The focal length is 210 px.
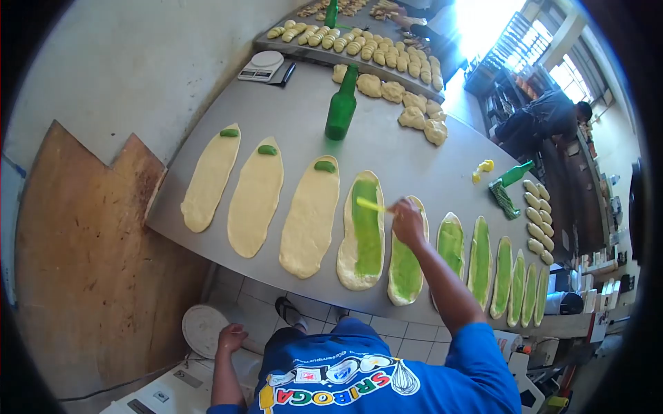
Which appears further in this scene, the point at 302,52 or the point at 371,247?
the point at 302,52

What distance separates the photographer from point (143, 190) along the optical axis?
48.2cm

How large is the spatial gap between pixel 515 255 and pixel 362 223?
82.1cm

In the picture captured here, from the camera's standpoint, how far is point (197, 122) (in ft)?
2.165

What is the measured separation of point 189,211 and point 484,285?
102.8 cm

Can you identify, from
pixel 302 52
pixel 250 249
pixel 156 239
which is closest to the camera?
pixel 250 249

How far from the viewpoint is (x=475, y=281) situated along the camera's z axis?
58.7 centimetres

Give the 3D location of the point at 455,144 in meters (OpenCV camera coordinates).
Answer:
(0.564, -0.286, 0.741)

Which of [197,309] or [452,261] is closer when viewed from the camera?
[452,261]

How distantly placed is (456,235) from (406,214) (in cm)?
31.1

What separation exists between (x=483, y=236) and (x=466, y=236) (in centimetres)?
9.7

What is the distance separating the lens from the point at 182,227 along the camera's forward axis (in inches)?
21.91

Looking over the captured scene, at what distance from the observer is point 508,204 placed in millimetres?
695

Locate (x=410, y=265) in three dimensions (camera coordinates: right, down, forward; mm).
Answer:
(257, 158, 571)

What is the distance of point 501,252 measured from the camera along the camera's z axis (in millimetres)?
649

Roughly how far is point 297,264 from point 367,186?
30.2 cm

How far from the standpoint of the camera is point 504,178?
2.344 feet

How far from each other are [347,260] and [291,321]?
947mm

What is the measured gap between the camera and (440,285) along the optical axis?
37.6 centimetres

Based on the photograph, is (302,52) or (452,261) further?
(302,52)

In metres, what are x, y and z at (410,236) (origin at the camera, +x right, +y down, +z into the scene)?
(0.205, 0.056, 0.460)

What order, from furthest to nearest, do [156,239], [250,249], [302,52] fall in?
[302,52]
[156,239]
[250,249]

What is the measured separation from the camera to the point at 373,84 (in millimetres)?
767
